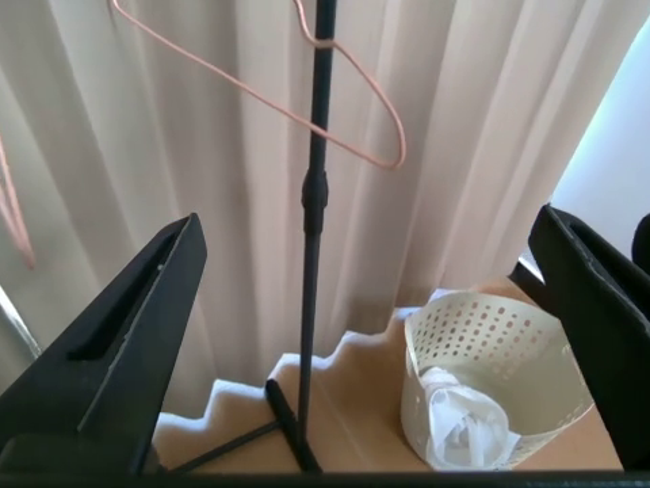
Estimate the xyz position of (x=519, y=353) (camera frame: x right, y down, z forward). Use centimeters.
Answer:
(53.6, 30.0, 120.8)

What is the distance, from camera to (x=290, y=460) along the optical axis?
114.4 centimetres

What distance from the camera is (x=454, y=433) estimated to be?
86.5 cm

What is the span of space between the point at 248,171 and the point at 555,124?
2.866ft

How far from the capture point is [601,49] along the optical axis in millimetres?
1049

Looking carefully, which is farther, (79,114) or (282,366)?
(282,366)

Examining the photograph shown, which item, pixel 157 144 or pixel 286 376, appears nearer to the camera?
pixel 157 144

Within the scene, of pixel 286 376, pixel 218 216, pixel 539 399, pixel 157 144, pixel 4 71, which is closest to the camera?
pixel 4 71

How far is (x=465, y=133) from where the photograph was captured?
1.011m

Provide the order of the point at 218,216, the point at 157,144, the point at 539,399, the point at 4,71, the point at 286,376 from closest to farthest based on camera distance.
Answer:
1. the point at 4,71
2. the point at 157,144
3. the point at 218,216
4. the point at 539,399
5. the point at 286,376

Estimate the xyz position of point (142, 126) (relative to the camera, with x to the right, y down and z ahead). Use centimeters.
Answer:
(-26.7, -17.3, 66.2)

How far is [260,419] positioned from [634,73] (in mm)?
1326

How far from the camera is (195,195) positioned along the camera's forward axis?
2.618 ft

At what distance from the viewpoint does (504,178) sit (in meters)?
1.226

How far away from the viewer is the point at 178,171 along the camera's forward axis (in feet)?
2.486

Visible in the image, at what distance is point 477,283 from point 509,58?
87.5cm

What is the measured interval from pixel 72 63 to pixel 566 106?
3.670 feet

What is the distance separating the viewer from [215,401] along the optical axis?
49.45 inches

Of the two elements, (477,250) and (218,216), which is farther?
(477,250)

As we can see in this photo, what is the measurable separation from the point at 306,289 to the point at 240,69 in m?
0.343

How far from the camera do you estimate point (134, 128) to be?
651mm

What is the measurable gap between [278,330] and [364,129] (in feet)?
2.042

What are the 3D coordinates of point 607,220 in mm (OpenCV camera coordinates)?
(823, -69, 1267)
